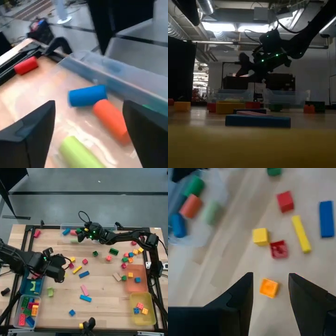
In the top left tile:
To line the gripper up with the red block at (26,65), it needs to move 0.138m left.
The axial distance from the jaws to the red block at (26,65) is 0.301m.
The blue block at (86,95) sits 0.247m from the camera.
